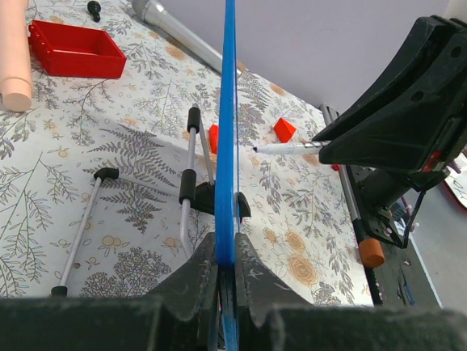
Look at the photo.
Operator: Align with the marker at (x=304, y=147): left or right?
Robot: Right
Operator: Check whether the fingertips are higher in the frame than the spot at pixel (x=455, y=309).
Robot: Yes
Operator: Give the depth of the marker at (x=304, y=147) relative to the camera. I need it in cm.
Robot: 26.7 cm
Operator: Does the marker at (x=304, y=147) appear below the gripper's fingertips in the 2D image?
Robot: No
